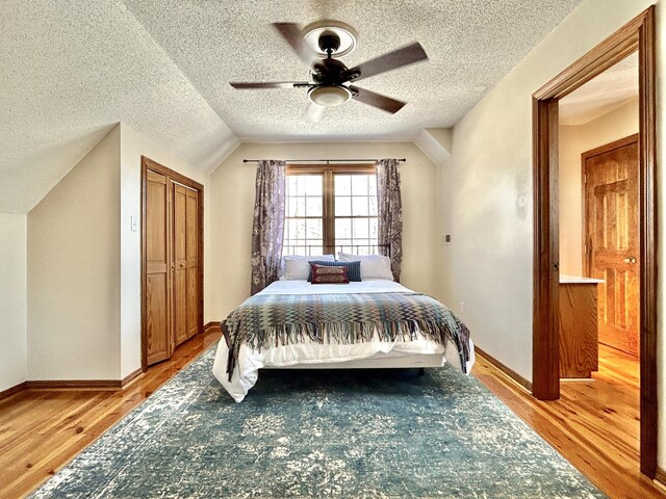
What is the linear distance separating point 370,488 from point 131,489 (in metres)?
1.05

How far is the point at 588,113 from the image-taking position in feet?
11.7

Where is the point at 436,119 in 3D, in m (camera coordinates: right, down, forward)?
(1.19, -1.50, 3.88)

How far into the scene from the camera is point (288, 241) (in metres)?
4.77

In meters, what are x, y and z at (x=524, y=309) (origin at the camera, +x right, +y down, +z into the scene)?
(1.47, 0.46, 2.59)

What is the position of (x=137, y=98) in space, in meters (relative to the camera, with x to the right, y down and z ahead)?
(-1.51, -1.17, 2.62)

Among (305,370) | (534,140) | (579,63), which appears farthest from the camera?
(305,370)

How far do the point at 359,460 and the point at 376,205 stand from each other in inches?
138

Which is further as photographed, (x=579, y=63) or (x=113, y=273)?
(x=113, y=273)

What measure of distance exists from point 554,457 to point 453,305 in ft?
8.21

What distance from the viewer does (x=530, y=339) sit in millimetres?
2518

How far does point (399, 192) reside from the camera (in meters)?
4.57

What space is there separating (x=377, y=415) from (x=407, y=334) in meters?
0.58

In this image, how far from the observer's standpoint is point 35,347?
2.62m

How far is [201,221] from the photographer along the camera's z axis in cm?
434

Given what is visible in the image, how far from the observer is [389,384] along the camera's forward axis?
2.61 metres

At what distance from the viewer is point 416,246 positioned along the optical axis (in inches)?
185

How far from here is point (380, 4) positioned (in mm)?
2008

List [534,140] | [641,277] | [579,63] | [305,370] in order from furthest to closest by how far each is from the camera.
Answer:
[305,370], [534,140], [579,63], [641,277]

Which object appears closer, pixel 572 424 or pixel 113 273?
pixel 572 424

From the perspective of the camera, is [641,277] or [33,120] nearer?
[641,277]

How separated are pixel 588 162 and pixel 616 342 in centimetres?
195

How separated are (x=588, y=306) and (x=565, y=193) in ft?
5.81
